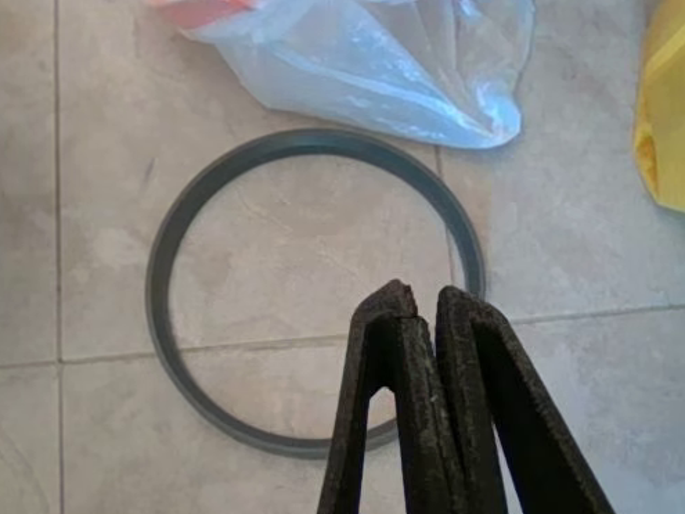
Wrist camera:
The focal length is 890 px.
1. Is the camera more than 1 m away from the spot at pixel (527, 214)? True or false?
False
2. Given 1 m, is the spot at pixel (493, 140) nearer the camera than that? True or false?
True
3. Where along the depth axis is the spot at pixel (215, 225), counting from the camera?
Approx. 0.704 m
4. how far is it the spot at pixel (579, 173) to the spot at pixel (444, 86)
Approx. 0.130 m
5. camera to the spot at pixel (579, 173) distance pls
Approx. 0.704 m
6. Give the depth of the spot at pixel (550, 272) relative to the camera.
Approx. 0.681 m
7. Find the depth of the spot at pixel (444, 86).
Approx. 0.672 m
